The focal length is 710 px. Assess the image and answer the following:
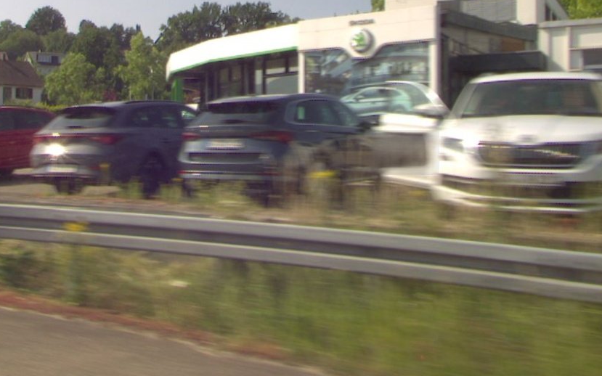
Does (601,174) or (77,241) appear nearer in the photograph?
(77,241)

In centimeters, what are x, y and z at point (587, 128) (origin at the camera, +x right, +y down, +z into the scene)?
(261, -57, 725)

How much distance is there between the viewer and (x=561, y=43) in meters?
27.2

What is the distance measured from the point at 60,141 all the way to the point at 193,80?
118ft

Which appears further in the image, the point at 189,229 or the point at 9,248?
the point at 9,248

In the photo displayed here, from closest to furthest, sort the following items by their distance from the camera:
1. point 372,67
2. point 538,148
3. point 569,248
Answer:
point 538,148, point 569,248, point 372,67

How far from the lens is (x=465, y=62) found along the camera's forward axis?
2718 cm

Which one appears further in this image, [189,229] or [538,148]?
[189,229]

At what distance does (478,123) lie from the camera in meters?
7.79

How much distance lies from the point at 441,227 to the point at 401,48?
18636 millimetres

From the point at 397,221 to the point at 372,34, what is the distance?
61.5 feet

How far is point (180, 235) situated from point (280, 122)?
9.83 feet

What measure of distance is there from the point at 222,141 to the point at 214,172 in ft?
2.48

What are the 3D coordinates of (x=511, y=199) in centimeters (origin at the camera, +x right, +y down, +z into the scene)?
(146, 7, 551)

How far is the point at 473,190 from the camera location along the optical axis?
19.3 feet

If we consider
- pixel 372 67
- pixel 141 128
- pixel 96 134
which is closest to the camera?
pixel 96 134

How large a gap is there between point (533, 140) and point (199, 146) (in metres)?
4.79

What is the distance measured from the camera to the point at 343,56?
25.2m

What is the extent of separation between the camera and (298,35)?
26.4 m

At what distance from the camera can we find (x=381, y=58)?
2445 centimetres

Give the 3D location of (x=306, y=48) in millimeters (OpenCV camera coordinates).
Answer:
(181, -4820, 25753)

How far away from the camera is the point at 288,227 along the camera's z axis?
19.0ft

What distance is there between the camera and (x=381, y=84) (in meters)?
24.4
